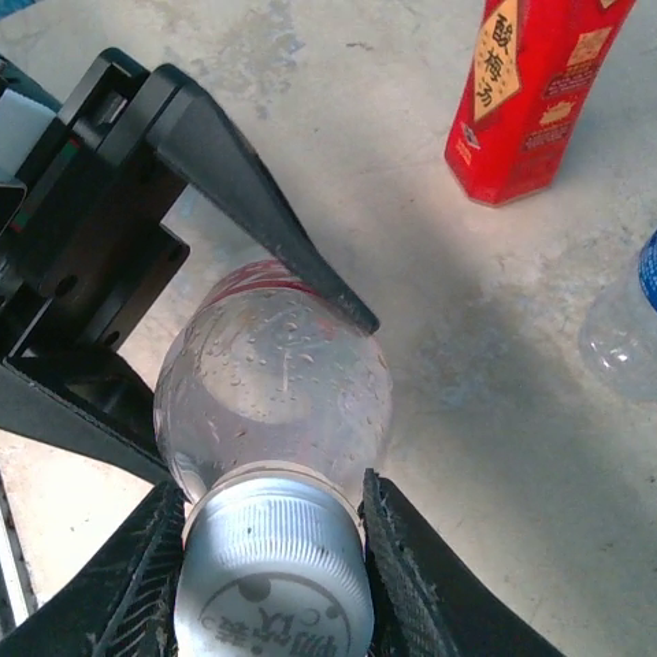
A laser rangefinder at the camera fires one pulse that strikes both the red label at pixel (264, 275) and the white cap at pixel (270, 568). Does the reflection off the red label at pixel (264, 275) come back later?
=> yes
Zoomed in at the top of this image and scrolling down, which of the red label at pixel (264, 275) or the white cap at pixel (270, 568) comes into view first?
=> the red label
